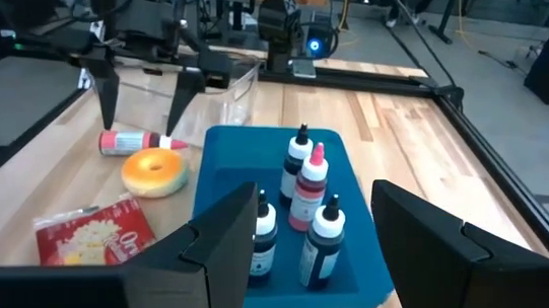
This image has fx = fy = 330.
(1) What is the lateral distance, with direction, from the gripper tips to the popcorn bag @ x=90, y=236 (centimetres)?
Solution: 22cm to the left.
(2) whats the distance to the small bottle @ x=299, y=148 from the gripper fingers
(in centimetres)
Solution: 27cm.
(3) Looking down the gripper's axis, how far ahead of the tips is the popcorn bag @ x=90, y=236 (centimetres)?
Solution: 19cm.
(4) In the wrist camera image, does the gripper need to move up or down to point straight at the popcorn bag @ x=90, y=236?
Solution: Down.
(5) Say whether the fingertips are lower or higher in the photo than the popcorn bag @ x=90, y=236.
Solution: Higher.
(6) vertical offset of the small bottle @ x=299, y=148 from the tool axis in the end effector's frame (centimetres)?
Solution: 9cm down.
